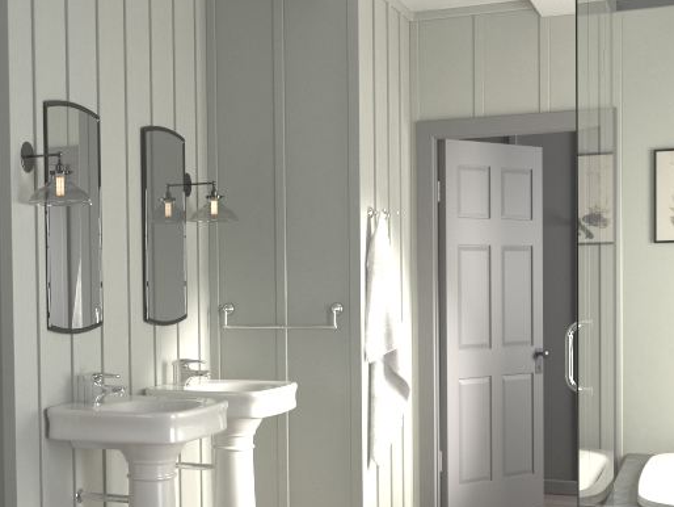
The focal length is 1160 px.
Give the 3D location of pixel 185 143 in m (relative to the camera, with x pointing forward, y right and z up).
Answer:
(5.40, -0.70, 0.51)

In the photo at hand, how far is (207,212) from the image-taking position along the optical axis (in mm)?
5269

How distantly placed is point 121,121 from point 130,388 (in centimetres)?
111

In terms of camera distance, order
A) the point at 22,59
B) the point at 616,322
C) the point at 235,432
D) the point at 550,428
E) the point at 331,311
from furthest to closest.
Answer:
the point at 550,428 > the point at 331,311 > the point at 235,432 > the point at 22,59 > the point at 616,322

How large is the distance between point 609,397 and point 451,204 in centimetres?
321

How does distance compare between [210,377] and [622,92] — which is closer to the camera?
[622,92]

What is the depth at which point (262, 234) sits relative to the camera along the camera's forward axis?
557 centimetres

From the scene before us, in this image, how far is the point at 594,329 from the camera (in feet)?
10.8

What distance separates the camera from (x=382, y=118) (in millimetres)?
5861

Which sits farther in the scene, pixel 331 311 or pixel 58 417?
pixel 331 311

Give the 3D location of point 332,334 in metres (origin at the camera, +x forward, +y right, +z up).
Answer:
(5.46, -0.02, -0.38)

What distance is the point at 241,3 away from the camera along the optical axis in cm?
563

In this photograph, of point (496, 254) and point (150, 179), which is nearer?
point (150, 179)

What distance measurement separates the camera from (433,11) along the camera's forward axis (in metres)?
6.39

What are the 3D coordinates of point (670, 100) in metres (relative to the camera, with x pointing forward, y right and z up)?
(3.26, 0.87, 0.40)

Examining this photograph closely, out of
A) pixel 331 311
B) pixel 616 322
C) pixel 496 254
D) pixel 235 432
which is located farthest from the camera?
pixel 496 254

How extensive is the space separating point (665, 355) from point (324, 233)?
8.02 feet

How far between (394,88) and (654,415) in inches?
125

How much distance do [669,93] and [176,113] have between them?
2.59 meters

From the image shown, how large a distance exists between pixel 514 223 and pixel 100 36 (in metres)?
3.00

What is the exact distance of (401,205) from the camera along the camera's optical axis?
6170 mm

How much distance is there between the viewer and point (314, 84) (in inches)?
217

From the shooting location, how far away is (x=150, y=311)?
496cm
